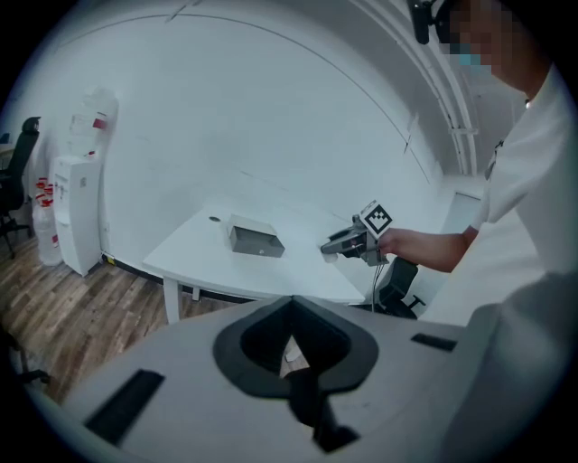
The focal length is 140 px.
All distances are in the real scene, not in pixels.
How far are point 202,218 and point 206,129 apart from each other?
20.84 inches

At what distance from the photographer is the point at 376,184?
108.5cm

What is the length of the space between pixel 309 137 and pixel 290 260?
798 millimetres

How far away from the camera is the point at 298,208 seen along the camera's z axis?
0.96 metres

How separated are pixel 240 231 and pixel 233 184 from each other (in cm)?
34.6

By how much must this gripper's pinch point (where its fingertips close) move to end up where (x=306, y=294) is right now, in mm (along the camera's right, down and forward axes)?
(52, 188, 376)

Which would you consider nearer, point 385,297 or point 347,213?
point 347,213

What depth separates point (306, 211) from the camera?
0.98 metres

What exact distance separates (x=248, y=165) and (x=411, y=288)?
8.021ft

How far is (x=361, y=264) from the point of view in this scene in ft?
4.40

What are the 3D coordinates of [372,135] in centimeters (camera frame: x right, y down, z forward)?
(68.5, -80.1, 90.3)

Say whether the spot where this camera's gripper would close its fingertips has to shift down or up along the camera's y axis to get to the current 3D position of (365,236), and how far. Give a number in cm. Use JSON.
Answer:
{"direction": "up", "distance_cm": 3.9}

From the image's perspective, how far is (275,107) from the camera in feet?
2.21

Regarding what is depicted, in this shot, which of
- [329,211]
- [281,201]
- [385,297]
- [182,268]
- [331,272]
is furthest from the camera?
[385,297]

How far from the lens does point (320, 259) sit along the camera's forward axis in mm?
870

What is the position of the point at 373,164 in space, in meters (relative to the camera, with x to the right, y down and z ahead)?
(0.712, -0.574, 1.002)

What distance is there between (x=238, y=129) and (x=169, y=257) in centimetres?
76.7

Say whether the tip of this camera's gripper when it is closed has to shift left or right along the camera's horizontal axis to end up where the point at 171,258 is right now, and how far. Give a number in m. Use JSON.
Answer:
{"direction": "left", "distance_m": 0.363}

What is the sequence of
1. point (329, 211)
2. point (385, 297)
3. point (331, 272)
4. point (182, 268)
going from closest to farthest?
point (182, 268)
point (331, 272)
point (329, 211)
point (385, 297)

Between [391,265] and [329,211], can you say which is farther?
[391,265]

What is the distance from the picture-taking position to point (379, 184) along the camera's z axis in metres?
1.09

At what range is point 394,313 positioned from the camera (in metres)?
1.24

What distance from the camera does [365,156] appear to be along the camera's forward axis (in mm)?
958

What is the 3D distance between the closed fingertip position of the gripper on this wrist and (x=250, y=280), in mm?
361

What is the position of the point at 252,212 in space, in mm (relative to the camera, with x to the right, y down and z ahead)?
(-254, -118, 879)

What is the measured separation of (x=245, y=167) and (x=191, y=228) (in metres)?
0.48

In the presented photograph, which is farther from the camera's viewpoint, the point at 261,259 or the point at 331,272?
the point at 331,272
